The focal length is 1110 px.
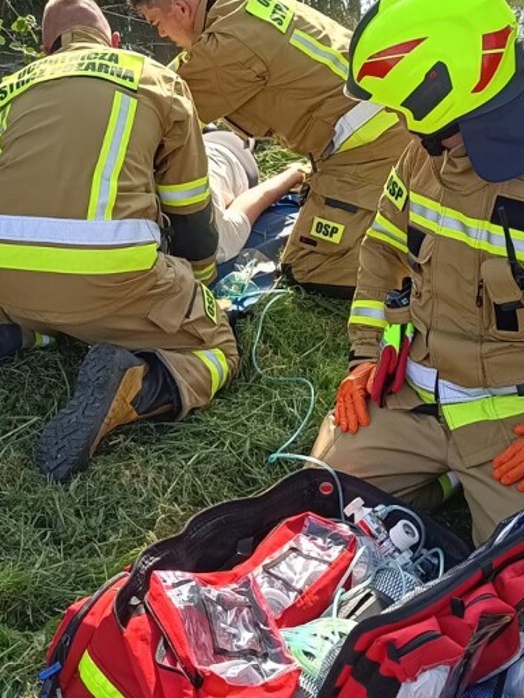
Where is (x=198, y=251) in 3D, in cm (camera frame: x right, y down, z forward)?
(-24, -36, 412)

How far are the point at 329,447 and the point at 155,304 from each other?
79cm

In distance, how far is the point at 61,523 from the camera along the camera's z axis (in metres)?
3.38

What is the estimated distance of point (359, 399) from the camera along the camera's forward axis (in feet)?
11.5

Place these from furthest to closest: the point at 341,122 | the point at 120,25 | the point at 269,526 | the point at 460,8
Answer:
the point at 120,25, the point at 341,122, the point at 269,526, the point at 460,8

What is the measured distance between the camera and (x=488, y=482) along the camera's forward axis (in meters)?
3.32

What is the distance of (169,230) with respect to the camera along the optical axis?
409cm

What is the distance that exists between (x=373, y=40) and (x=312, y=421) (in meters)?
1.58

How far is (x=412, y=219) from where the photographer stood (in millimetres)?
3308

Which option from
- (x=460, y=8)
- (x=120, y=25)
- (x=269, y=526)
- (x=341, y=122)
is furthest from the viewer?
(x=120, y=25)

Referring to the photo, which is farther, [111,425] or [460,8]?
[111,425]

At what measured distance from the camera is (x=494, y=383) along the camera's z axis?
10.9 ft

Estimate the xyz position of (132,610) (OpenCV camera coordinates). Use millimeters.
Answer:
(-322, 646, 2791)

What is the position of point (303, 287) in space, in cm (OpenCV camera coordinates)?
(18, -26, 472)

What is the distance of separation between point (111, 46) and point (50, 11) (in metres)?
0.33

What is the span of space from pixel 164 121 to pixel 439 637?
2.11 meters

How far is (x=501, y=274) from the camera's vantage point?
3137 millimetres

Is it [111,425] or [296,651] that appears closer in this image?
[296,651]

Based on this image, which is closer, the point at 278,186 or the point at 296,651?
the point at 296,651

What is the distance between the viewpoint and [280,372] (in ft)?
13.8

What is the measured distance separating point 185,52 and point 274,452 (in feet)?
6.15

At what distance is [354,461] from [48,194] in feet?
4.29

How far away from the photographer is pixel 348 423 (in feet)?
11.5
